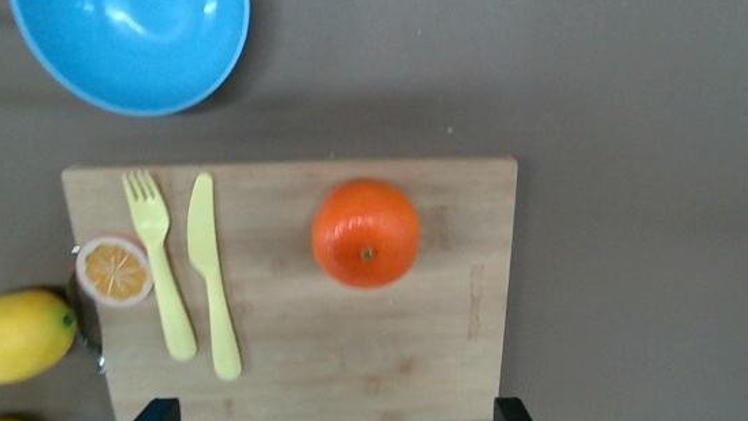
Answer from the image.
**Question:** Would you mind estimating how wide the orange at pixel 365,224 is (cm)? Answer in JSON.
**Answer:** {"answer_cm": 7.1}

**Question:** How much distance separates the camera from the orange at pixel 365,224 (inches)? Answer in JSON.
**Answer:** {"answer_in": 13.4}

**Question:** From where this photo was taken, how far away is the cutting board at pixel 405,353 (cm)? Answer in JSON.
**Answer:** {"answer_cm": 43.9}

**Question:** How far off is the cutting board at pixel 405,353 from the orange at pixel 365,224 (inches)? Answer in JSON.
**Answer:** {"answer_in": 5.9}

